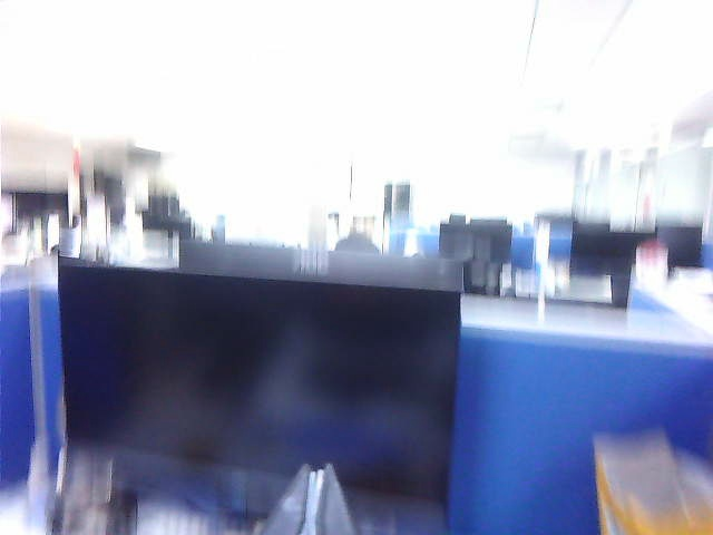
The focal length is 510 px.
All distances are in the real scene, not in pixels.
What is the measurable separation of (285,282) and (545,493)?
50.6cm

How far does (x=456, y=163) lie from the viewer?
409.5cm

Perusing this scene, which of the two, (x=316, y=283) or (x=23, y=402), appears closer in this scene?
(x=316, y=283)

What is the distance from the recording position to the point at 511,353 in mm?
739

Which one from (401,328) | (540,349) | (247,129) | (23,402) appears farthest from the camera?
(247,129)

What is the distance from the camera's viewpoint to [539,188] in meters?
4.001

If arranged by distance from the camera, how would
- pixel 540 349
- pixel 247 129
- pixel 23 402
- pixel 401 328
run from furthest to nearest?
pixel 247 129, pixel 23 402, pixel 540 349, pixel 401 328

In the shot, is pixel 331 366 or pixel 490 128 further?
pixel 490 128

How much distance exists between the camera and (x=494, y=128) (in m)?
4.009

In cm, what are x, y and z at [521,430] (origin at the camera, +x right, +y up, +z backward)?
(23.7, -24.6, -75.9)

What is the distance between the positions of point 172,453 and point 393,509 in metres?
0.349

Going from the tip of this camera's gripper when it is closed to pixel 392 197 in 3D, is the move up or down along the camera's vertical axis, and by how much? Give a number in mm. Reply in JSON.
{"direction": "up", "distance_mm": 595}

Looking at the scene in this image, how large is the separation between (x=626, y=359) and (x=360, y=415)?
37.4cm

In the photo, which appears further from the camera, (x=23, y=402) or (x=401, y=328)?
(x=23, y=402)

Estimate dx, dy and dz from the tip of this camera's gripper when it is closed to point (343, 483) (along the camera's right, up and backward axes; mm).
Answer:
(-18, -271, -625)

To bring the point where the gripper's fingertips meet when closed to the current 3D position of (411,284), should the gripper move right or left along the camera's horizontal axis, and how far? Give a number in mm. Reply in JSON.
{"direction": "right", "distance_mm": 72}

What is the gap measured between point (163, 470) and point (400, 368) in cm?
42.4

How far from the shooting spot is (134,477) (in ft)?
3.113

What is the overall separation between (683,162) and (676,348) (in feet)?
11.559

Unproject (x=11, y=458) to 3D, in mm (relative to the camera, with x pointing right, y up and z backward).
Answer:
(-661, -363, -952)

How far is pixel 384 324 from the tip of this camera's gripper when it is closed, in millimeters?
570

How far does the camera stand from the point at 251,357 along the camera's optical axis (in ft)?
2.357

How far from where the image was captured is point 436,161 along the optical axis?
4118 millimetres

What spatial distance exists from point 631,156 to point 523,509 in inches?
143.98

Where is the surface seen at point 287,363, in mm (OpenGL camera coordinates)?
(-105, -137, -707)

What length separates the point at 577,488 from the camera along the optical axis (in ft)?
2.484

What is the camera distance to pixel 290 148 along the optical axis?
3.903 metres
